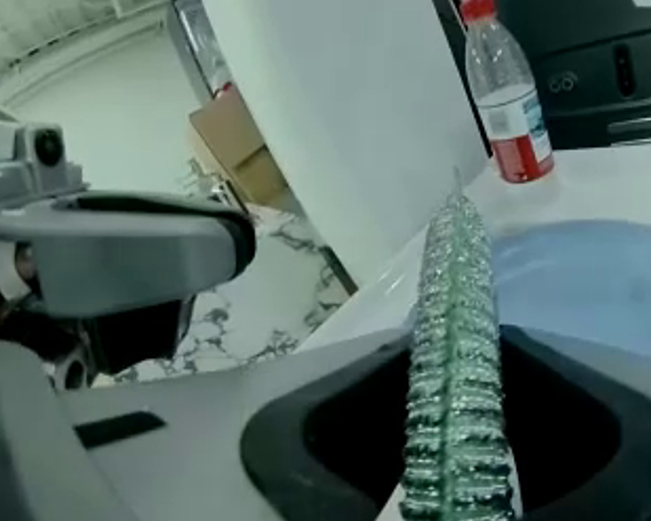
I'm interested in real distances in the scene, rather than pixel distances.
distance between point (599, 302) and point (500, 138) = 181 millimetres
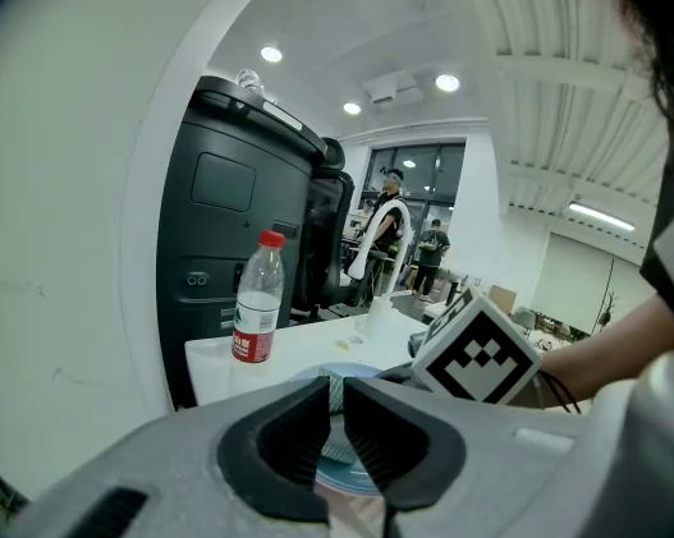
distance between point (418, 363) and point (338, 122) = 7750 millimetres
